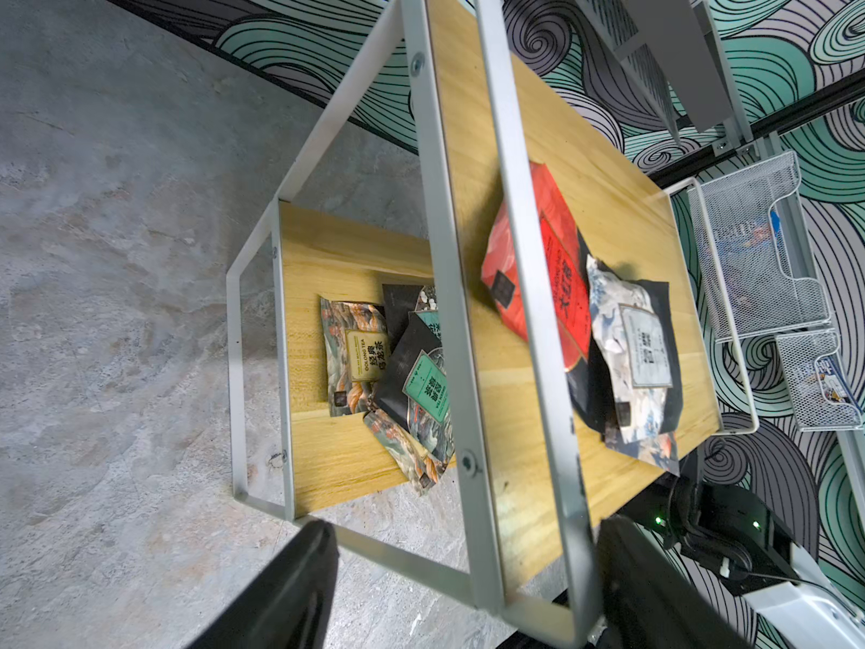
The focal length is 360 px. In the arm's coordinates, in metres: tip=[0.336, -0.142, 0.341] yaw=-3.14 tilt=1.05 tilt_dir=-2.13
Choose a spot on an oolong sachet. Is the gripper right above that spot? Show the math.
Oolong sachet: pixel (354, 359)
Spot straight below the gripper: (209, 493)
Gap right in the image ~ 0.041 m
Gap up in the image ~ 0.088 m
Image right, in the arm's axes = (cos(yaw), sin(yaw)) = (cos(-3.14), sin(-3.14)) = (-1.000, -0.002)
Image up, in the arm's axes = (-sin(yaw), cos(yaw)) = (0.002, -1.000)
Move = gap right * image right + gap up * image up = 0.041 * (-1.000, -0.002) + 0.088 * (0.002, -1.000) = (-0.041, -0.088) m
Target = tip + move = (0.336, -0.142) + (-0.041, -0.088) = (0.295, -0.230) m
Distance to move = sqrt((-0.041)**2 + (-0.088)**2) = 0.097 m
Lined up (within 0.02 m)? 0.097 >= 0.02, so no
